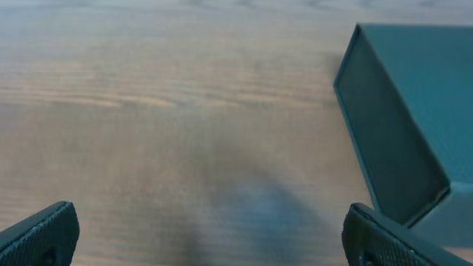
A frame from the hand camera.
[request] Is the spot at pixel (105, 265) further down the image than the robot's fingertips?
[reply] yes
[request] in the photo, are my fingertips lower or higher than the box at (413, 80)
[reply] lower
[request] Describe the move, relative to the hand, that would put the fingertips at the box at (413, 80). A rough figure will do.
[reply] 16 cm to the right, 0 cm up, 14 cm forward
